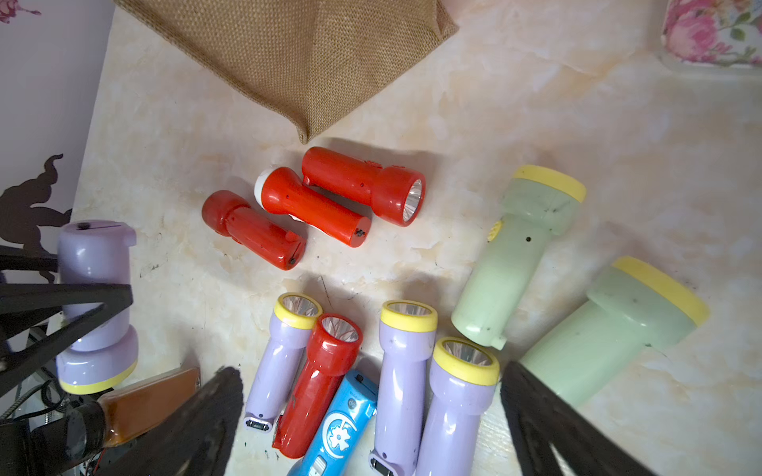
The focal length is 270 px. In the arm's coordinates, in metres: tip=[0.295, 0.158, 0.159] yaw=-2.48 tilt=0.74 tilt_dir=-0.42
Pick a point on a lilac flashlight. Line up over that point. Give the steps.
Lilac flashlight: pixel (408, 318)
Going straight down, the gripper lands at: (434, 326)
Gap right in the image ≈ -0.016 m
Gap up in the image ≈ 0.006 m
Image right, in the arm's axes = (cos(yaw), sin(yaw)) = (cos(-2.48), sin(-2.48)) = (-0.789, -0.614)
Image up, in the arm's axes = (-sin(yaw), cos(yaw)) = (0.614, -0.789)
Move = gap right · image right + gap up · image up = -0.016 · (-0.789, -0.614) + 0.006 · (0.614, -0.789) = (0.016, 0.005) m
New position = tip + move = (0.295, 0.158) + (0.016, 0.005) = (0.311, 0.163) m
Length of the move = √(0.016² + 0.005²) = 0.017 m
Lined up already (within 0.02 m)? 0.017 < 0.02, so yes
